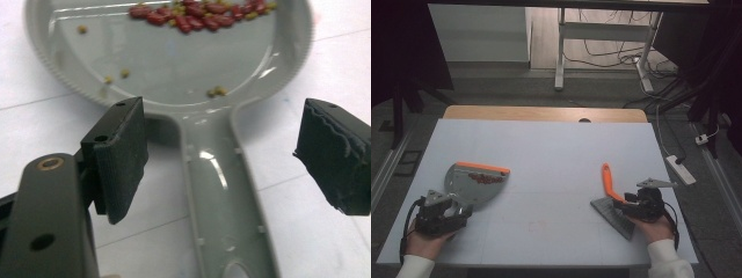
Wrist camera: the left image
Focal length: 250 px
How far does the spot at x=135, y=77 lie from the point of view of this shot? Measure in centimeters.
16.5 cm.
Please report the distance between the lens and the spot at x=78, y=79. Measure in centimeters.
15.7 cm.
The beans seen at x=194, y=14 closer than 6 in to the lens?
No.
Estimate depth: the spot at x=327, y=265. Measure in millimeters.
122 mm.
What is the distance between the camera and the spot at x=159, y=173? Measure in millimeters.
142 mm.
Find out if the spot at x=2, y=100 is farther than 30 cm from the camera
No.
